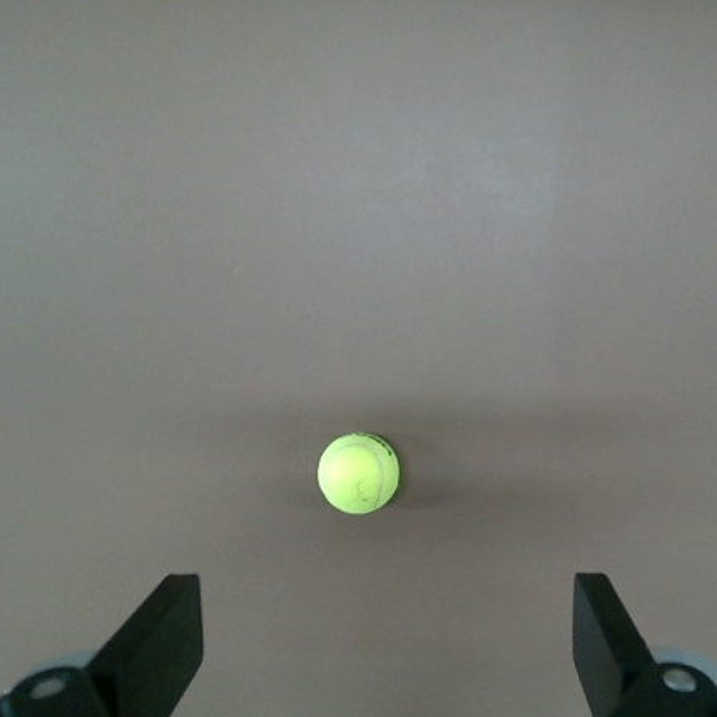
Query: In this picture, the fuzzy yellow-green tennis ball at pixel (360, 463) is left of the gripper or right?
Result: Left
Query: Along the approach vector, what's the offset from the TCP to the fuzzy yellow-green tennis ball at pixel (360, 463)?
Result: 337 mm
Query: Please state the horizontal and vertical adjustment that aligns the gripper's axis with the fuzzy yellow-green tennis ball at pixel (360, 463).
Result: 45 mm to the left and 60 mm down
